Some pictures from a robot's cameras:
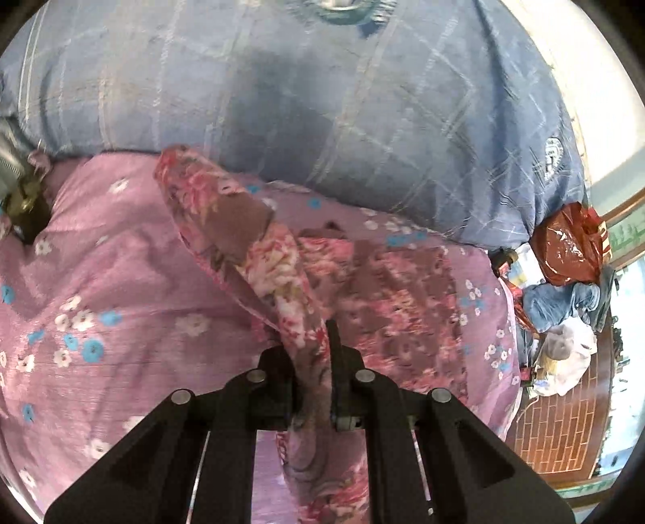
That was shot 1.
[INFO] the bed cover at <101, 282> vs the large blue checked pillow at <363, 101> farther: the large blue checked pillow
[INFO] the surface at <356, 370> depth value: 8 centimetres
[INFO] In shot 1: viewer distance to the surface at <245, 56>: 20 centimetres
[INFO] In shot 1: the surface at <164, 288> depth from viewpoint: 20 centimetres
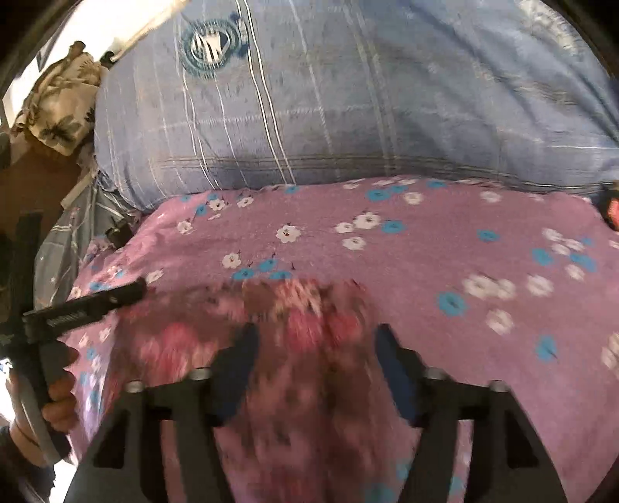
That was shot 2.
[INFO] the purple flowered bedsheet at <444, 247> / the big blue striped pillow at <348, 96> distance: 22 centimetres
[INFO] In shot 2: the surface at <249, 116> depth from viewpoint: 29 centimetres
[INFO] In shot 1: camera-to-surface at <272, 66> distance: 21 centimetres
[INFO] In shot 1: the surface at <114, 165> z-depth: 21 centimetres
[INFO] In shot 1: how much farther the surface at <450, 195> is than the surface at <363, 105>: 13 centimetres
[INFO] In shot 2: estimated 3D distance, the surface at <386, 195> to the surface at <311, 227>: 10 centimetres
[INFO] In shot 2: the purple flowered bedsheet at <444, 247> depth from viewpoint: 19 centimetres
